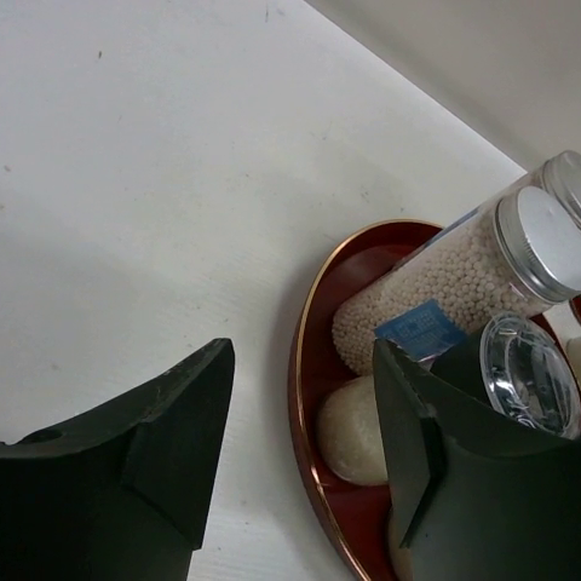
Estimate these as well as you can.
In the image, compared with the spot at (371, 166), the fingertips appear lower.
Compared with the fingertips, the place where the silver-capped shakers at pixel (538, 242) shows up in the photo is higher.
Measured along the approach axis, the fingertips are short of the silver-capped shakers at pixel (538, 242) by 3 inches.
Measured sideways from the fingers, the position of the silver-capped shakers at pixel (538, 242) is 4 inches right.
